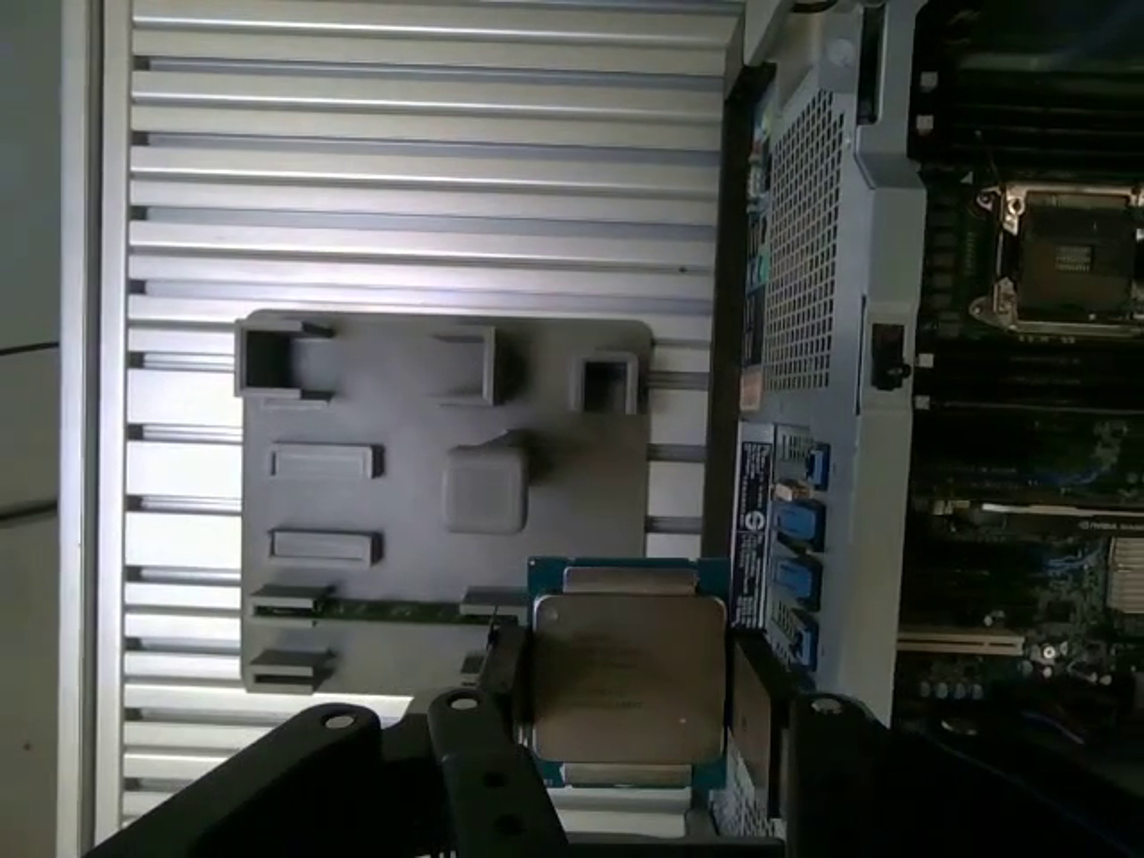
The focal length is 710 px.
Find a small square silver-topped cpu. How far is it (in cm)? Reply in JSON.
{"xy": [630, 669], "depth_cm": 15.6}
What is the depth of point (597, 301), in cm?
38.0
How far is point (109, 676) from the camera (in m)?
0.392
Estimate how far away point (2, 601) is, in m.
1.249
